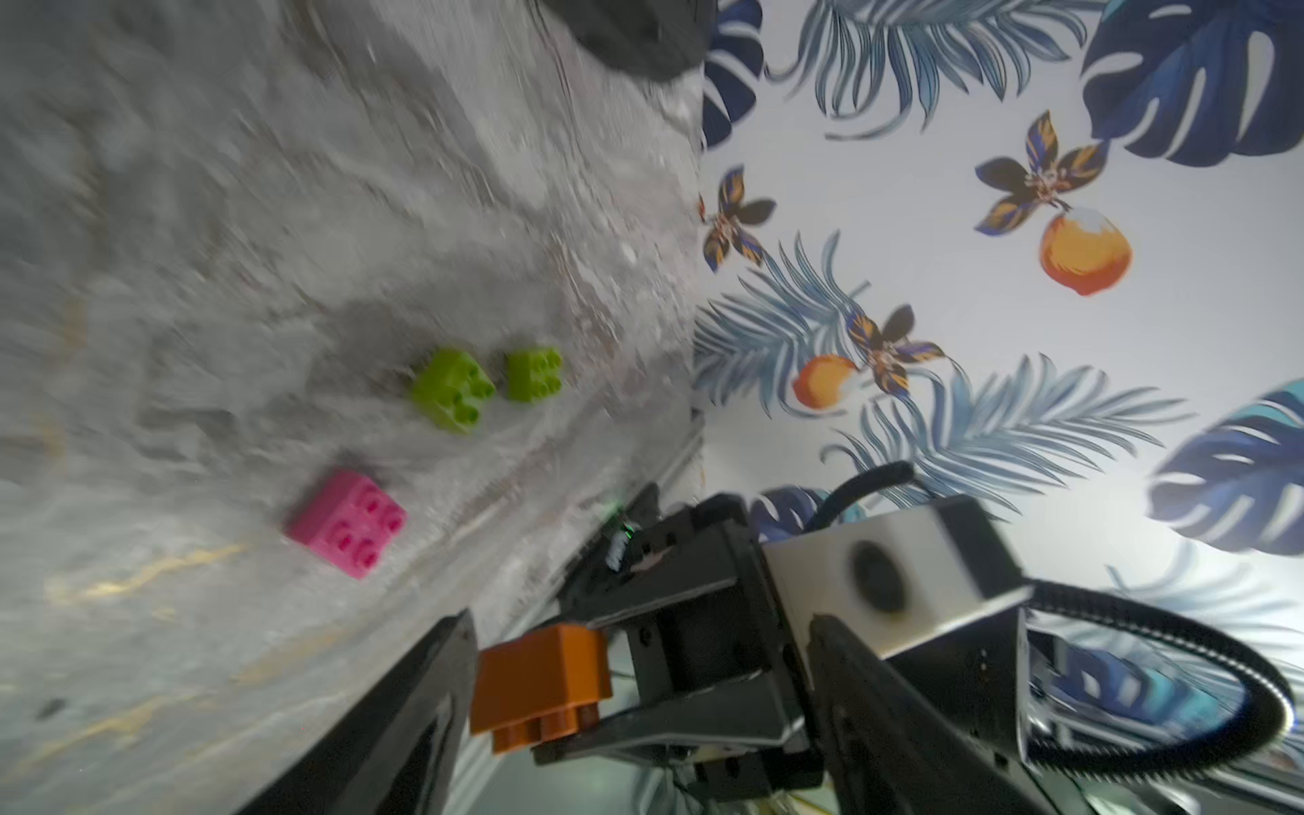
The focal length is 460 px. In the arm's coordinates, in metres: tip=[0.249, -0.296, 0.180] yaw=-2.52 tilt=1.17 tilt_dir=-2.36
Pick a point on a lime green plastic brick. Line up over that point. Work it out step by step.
Lime green plastic brick: pixel (450, 388)
Where the gripper would land: (199, 479)
Error right in the picture ≈ 0.094 m
Error up in the picture ≈ 0.005 m
Picture right, in the arm's axes = (cos(yaw), sin(yaw)) = (cos(-2.52), sin(-2.52)) = (-0.813, -0.582)
Picture up, in the arm's axes = (-sin(yaw), cos(yaw)) = (0.582, -0.813)
Move = error right × picture right + error up × picture up = 0.094 × (-0.813, -0.582) + 0.005 × (0.582, -0.813) = (-0.074, -0.059) m
New position = tip + move = (0.249, -0.296) + (-0.074, -0.059) = (0.175, -0.355) m
Length of the move = √((-0.074)² + (-0.059)²) = 0.095 m
Lined up before the move (within 0.02 m)? 0.095 ≥ 0.02, so no
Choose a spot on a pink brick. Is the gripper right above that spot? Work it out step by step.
Pink brick: pixel (350, 521)
Where the gripper would land: (199, 479)
Error right in the picture ≈ 0.037 m
Error up in the picture ≈ -0.034 m
Picture right, in the arm's axes = (cos(yaw), sin(yaw)) = (cos(-2.52), sin(-2.52)) = (-0.813, -0.582)
Picture up, in the arm's axes = (-sin(yaw), cos(yaw)) = (0.582, -0.813)
Move = error right × picture right + error up × picture up = 0.037 × (-0.813, -0.582) + (-0.034) × (0.582, -0.813) = (-0.050, 0.006) m
New position = tip + move = (0.249, -0.296) + (-0.050, 0.006) = (0.199, -0.290) m
Length of the move = √((-0.050)² + 0.006²) = 0.050 m
Lined up (within 0.02 m)? 0.050 ≥ 0.02, so no
